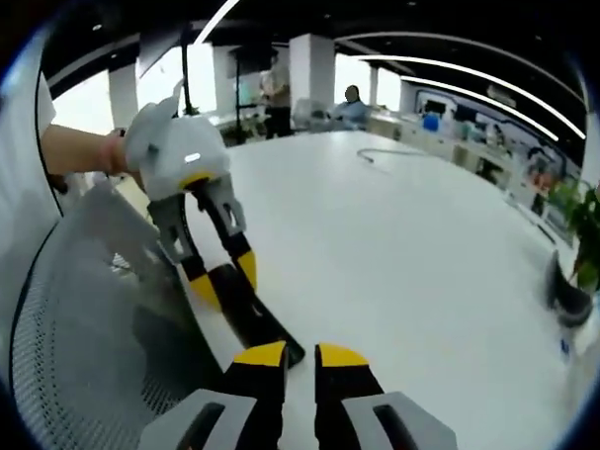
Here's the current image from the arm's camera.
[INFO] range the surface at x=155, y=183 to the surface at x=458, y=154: 2982 mm.
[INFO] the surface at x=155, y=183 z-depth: 120 mm.
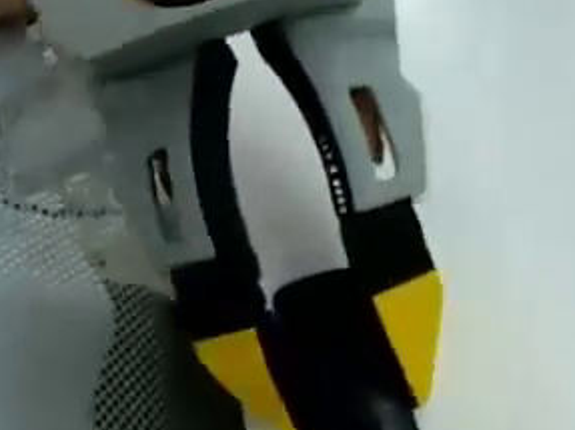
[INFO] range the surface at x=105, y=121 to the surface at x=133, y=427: 133 mm.
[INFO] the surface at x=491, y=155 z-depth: 187 mm.
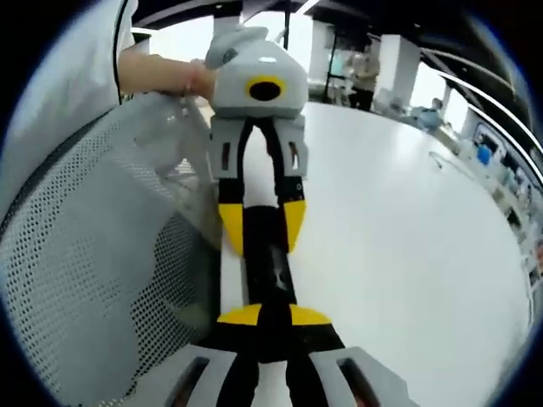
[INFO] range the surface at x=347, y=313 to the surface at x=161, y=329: 170 mm.
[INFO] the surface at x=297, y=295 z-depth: 144 mm.
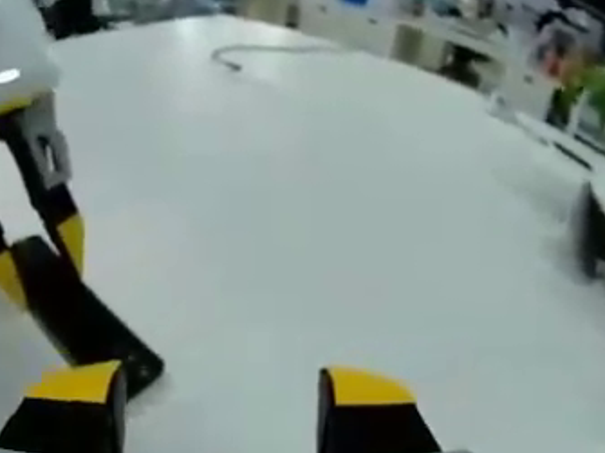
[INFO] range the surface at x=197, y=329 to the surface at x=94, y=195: 170 mm.
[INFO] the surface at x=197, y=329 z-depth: 232 mm.
